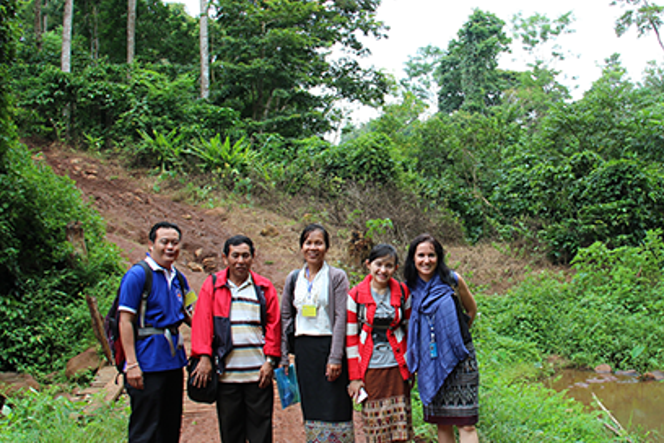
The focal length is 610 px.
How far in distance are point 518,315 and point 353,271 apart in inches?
125

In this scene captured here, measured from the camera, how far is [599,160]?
14702 millimetres

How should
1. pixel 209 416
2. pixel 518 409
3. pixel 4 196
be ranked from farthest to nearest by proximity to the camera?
1. pixel 4 196
2. pixel 209 416
3. pixel 518 409

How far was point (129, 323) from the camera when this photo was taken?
3832 millimetres

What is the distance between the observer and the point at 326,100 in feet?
71.7

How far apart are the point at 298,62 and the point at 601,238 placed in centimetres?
1141

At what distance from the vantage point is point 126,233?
1229 cm

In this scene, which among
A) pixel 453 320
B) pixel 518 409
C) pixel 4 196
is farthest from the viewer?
pixel 4 196

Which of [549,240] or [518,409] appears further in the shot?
[549,240]

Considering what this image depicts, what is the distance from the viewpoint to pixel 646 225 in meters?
13.9

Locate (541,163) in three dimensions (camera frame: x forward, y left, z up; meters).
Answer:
(15.52, -5.47, 1.52)

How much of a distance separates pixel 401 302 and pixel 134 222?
10067mm

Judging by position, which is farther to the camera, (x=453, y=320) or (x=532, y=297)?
(x=532, y=297)

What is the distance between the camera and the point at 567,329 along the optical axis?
9358mm

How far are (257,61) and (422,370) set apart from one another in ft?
56.4

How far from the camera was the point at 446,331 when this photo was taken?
12.3 ft

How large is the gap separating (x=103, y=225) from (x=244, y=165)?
5381mm

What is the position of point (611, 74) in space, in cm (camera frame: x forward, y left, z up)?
(1655, -787, 417)

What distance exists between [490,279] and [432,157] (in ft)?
18.2

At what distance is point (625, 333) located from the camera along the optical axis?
8997 millimetres

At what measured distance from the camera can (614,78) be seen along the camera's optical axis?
16.6 metres

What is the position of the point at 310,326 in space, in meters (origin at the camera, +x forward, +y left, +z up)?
(3.97, 0.13, -0.67)

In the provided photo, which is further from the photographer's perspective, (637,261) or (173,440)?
(637,261)
